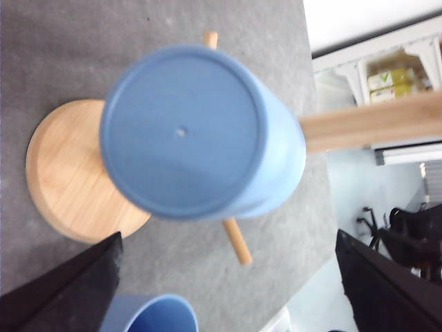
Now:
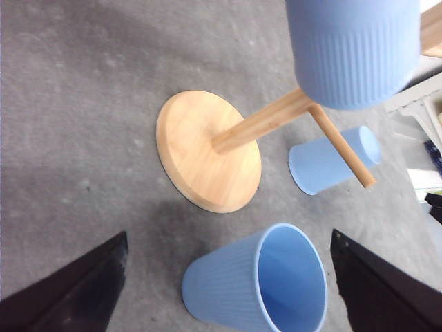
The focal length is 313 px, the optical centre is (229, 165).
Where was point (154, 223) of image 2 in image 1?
[22, 275]
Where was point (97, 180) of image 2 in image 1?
out of view
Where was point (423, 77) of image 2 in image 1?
[363, 38]
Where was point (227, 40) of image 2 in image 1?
[135, 21]
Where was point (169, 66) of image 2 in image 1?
[49, 70]
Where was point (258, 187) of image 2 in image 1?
hidden
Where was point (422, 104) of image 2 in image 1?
[355, 66]
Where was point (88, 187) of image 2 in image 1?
out of view
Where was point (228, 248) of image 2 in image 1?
hidden
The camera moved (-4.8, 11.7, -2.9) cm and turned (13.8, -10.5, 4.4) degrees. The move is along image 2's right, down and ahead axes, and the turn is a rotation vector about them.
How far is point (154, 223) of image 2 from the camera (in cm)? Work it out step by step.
In image 1: (22, 275)
Lens distortion: small
With the camera's turn undone = (22, 275) rotated by (-13.8, 10.5, -4.4) degrees = (89, 367)
Shift in y = 367 - 223 = 144 px
Pixels from centre = 367 - 165 = 202 px
Depth = (focal length * move down - pixels from centre * move ahead) / shift = (313 * 11.7 - 202 * (-2.9)) / 144 = (3662.1 - (-585.8)) / 144 = 4247.9 / 144 = 29.5 cm
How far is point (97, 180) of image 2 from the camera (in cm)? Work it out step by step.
In image 1: out of view, so can't triangulate
Depth by eye ≈ 27.4 cm
